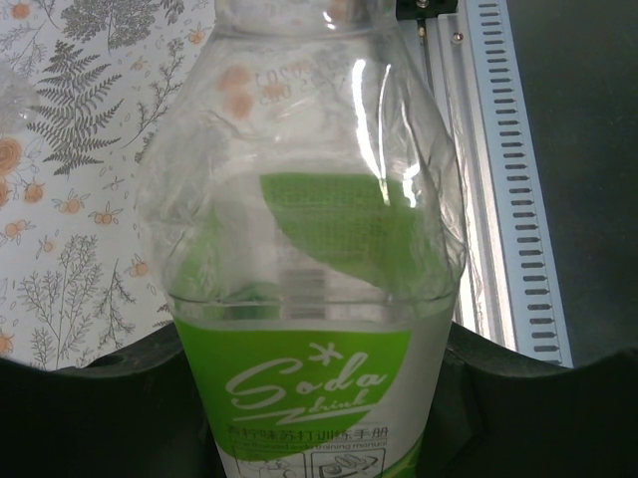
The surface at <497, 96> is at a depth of 0.361 m.
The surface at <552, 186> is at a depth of 0.337 m.
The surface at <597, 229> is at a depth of 0.324 m.
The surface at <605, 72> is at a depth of 0.361 m.
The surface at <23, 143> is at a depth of 0.382 m.
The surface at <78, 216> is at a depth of 0.358 m.
